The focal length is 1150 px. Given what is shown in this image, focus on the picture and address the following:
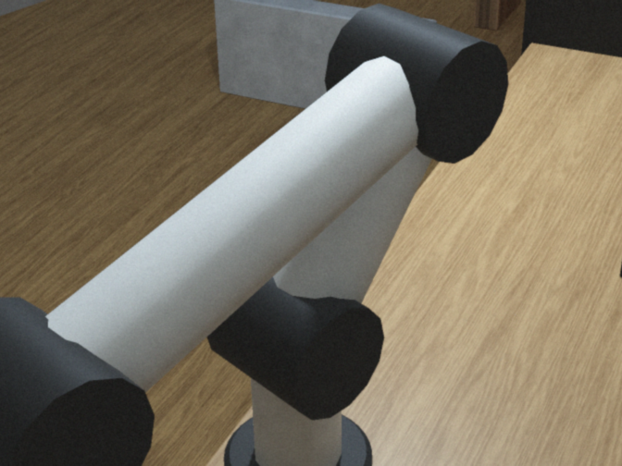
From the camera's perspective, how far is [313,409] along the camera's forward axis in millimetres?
678

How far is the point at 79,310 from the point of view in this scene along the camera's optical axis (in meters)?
0.516

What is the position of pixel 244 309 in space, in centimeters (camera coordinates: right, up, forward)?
(-3.9, -4.5, 68.4)

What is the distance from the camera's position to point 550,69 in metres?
1.326

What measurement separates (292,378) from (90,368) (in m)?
0.194

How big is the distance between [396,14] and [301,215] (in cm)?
16.7

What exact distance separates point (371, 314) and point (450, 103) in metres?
0.133

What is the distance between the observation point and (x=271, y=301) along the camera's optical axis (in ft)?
2.223

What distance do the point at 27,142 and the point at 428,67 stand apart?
2.047m

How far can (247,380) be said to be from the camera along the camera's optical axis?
1.865m

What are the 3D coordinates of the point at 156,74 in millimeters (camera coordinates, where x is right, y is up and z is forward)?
(-381, 393, 2856)

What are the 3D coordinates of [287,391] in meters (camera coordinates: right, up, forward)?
(-0.014, -0.091, 0.663)

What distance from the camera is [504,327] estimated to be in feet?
3.016

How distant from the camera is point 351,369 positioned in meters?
0.689

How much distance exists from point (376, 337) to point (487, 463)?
15.9 cm

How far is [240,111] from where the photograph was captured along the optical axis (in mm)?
2678

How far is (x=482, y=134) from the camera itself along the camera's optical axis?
0.688 metres

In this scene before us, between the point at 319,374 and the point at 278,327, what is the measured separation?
0.037m
